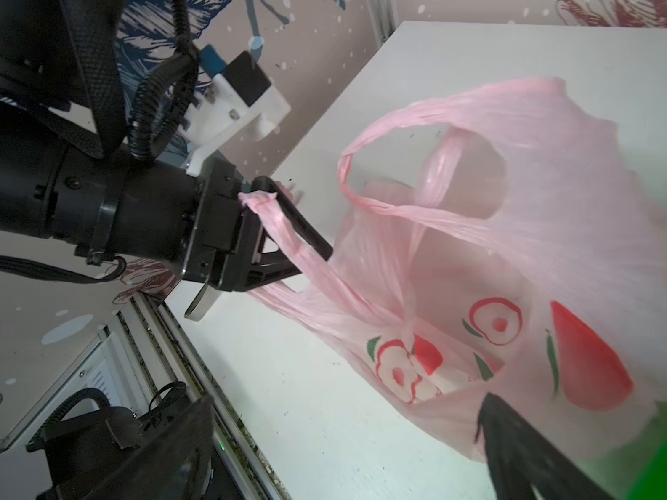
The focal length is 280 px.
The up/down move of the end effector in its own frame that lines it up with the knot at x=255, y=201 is 0.040 m up.
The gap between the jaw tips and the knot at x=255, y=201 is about 0.106 m.
